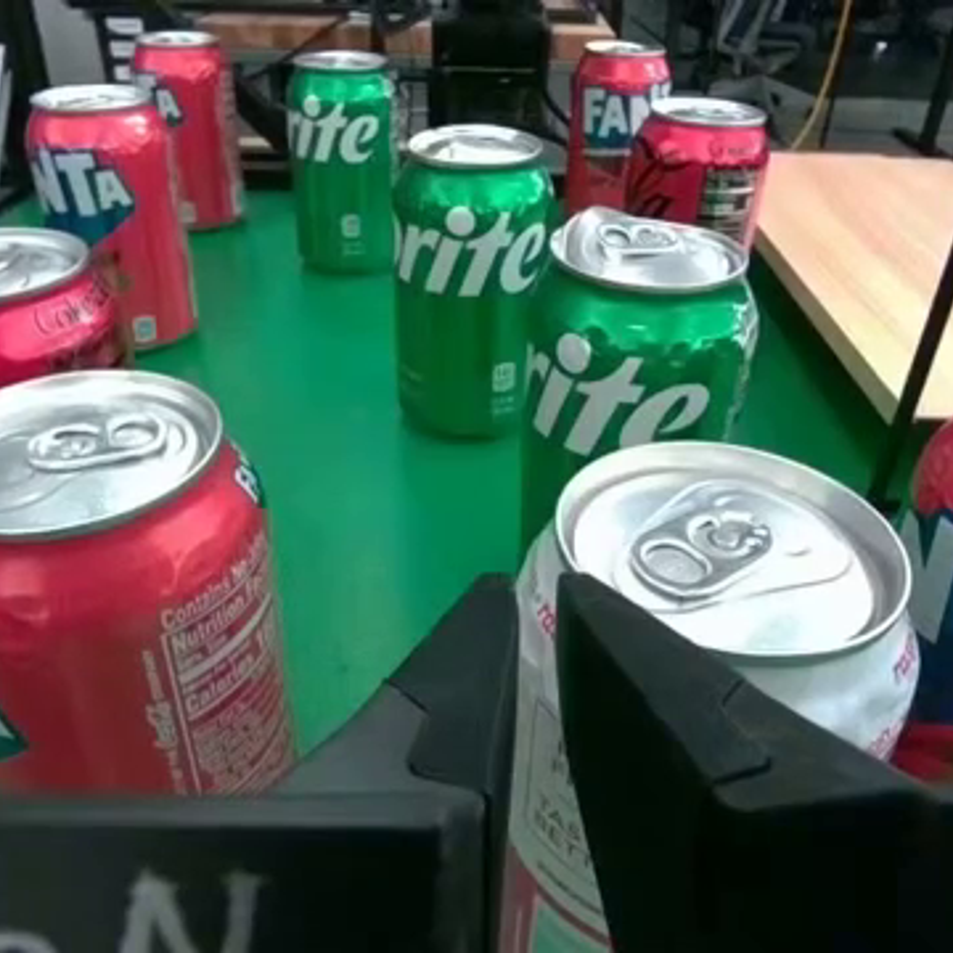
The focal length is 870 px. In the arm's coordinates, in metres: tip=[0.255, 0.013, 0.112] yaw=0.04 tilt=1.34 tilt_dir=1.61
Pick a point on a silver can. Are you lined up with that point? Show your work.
Silver can: at (734, 541)
Where the gripper would land if it went straight down: (536, 801)
Gap right in the image ≈ 0.030 m
Gap up in the image ≈ 0.025 m
Image right, in the arm's axes = (cos(yaw), sin(yaw)) = (cos(0.04), sin(0.04)) = (0.999, 0.040)
Image up, in the arm's axes = (-sin(yaw), cos(yaw)) = (-0.040, 0.999)
Move = gap right × image right + gap up × image up = 0.030 × (0.999, 0.040) + 0.025 × (-0.040, 0.999) = (0.029, 0.026) m
Goal = tip + move = (0.255, 0.013) + (0.029, 0.026) = (0.284, 0.039) m
Distance to move = √(0.029² + 0.026²) = 0.039 m
Lined up (within 0.02 m)? 0.039 ≥ 0.02, so no
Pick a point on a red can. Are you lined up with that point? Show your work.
Red can: at (83, 544)
Where the gripper would land if it went straight down: (536, 801)
Gap right in the image ≈ -0.079 m
Gap up in the image ≈ 0.037 m
Image right, in the arm's axes = (cos(yaw), sin(yaw)) = (cos(0.04), sin(0.04)) = (0.999, 0.040)
Image up, in the arm's axes = (-sin(yaw), cos(yaw)) = (-0.040, 0.999)
Move = gap right × image right + gap up × image up = -0.079 × (0.999, 0.040) + 0.037 × (-0.040, 0.999) = (-0.080, 0.034) m
Goal = tip + move = (0.255, 0.013) + (-0.080, 0.034) = (0.175, 0.047) m
Distance to move = √((-0.080)² + 0.034²) = 0.087 m
Lined up (within 0.02 m)? 0.087 ≥ 0.02, so no
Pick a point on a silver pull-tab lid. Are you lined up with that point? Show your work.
Silver pull-tab lid: at (628, 252)
Where the gripper would land if it went straight down: (536, 801)
Gap right in the image ≈ 0.033 m
Gap up in the image ≈ 0.160 m
Image right, in the arm's axes = (cos(yaw), sin(yaw)) = (cos(0.04), sin(0.04)) = (0.999, 0.040)
Image up, in the arm's axes = (-sin(yaw), cos(yaw)) = (-0.040, 0.999)
Move = gap right × image right + gap up × image up = 0.033 × (0.999, 0.040) + 0.160 × (-0.040, 0.999) = (0.027, 0.161) m
Goal = tip + move = (0.255, 0.013) + (0.027, 0.161) = (0.282, 0.174) m
Distance to move = √(0.027² + 0.161²) = 0.163 m
Lined up (within 0.02 m)? 0.163 ≥ 0.02, so no
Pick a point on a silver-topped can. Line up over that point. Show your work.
Silver-topped can: at (641, 318)
Where the gripper would land if it went straight down: (536, 801)
Gap right in the image ≈ 0.035 m
Gap up in the image ≈ 0.137 m
Image right, in the arm's axes = (cos(yaw), sin(yaw)) = (cos(0.04), sin(0.04)) = (0.999, 0.040)
Image up, in the arm's axes = (-sin(yaw), cos(yaw)) = (-0.040, 0.999)
Move = gap right × image right + gap up × image up = 0.035 × (0.999, 0.040) + 0.137 × (-0.040, 0.999) = (0.029, 0.138) m
Goal = tip + move = (0.255, 0.013) + (0.029, 0.138) = (0.284, 0.151) m
Distance to move = √(0.029² + 0.138²) = 0.141 m
Already lined up (within 0.02 m)? 0.141 ≥ 0.02, so no
